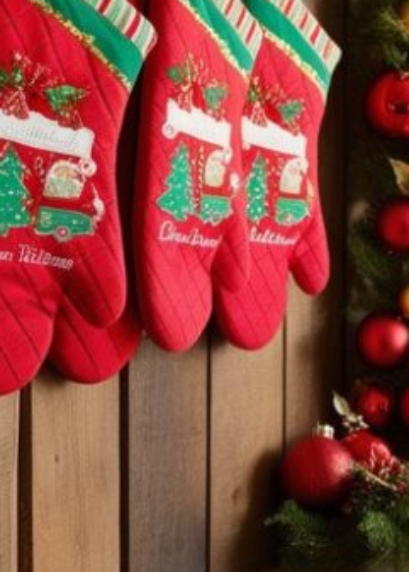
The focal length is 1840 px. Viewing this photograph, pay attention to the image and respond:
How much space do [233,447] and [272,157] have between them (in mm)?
351

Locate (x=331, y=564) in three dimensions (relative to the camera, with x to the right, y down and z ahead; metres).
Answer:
(0.15, 0.33, 2.21)

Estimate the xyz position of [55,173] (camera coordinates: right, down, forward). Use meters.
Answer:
(-0.15, -0.11, 1.84)

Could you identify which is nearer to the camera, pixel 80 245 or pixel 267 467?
pixel 80 245

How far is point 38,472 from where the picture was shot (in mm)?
1911

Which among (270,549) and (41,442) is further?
(270,549)

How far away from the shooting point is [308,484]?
223 centimetres

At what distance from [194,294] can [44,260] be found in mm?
250

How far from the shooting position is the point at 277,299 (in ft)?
7.25

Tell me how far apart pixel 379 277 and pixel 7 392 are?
74cm

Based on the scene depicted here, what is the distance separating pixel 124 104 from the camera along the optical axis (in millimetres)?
1898

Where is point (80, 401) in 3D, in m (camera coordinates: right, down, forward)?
(-0.13, 0.12, 1.97)

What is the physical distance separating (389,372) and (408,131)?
32 centimetres

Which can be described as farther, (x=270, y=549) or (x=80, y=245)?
(x=270, y=549)

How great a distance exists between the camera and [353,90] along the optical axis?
7.94 ft

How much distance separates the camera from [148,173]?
1963 millimetres

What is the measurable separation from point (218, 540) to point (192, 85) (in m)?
0.55

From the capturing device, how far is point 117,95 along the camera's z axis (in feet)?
6.17

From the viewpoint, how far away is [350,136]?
2427mm

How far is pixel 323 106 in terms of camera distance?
2269mm

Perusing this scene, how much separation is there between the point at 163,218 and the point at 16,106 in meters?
0.25
